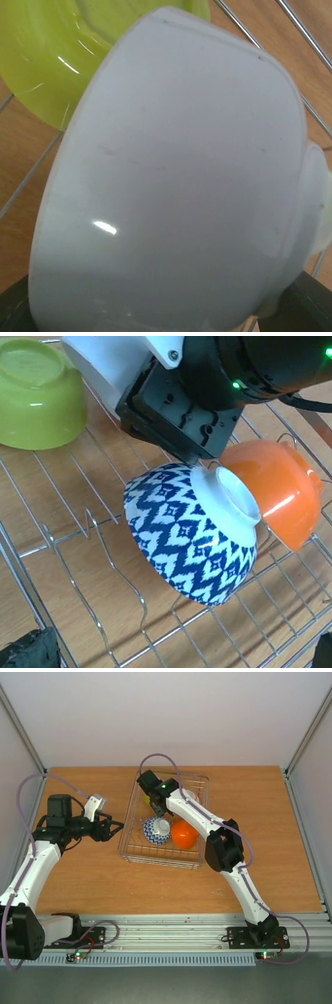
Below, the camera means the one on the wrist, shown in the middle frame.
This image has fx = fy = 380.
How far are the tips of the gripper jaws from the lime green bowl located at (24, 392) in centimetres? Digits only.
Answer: 28.9
